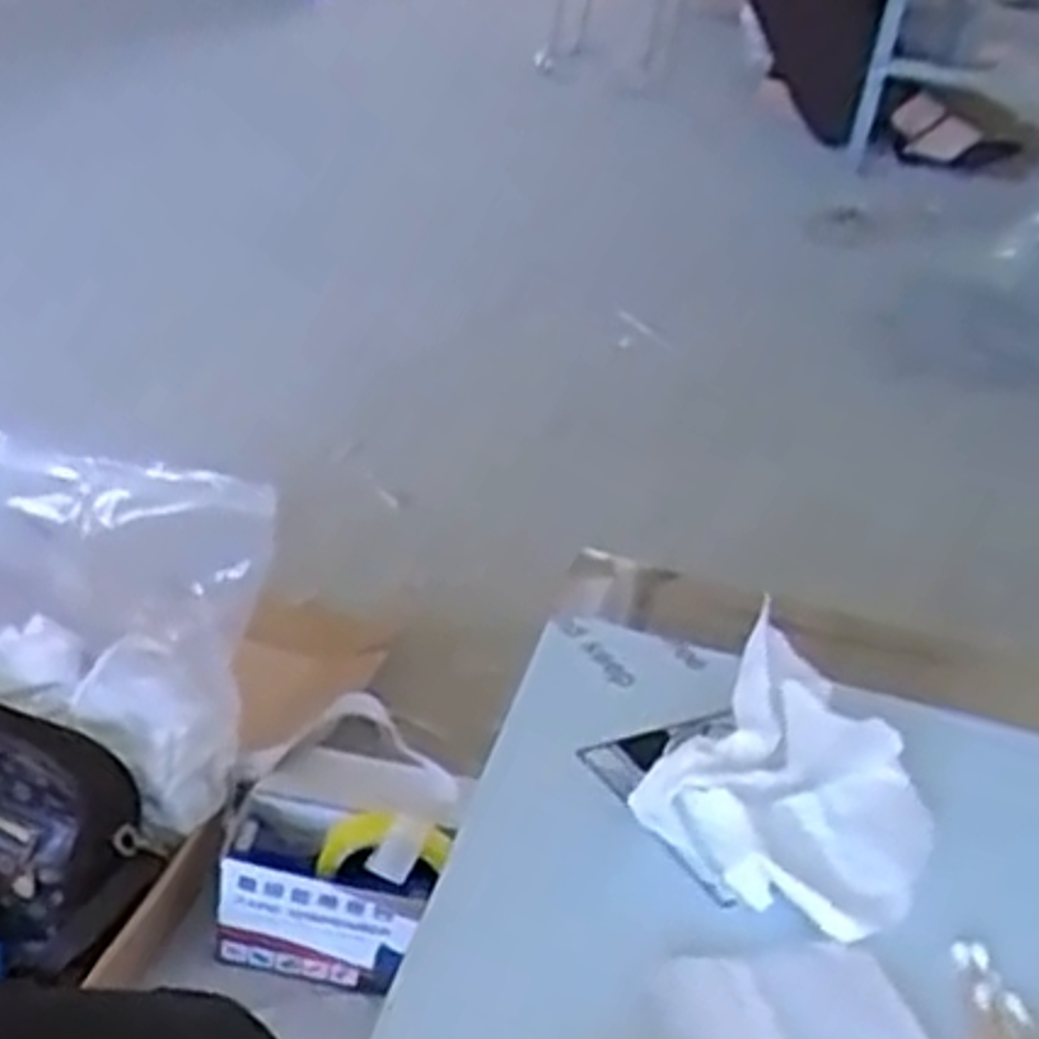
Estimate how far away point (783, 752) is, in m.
0.543
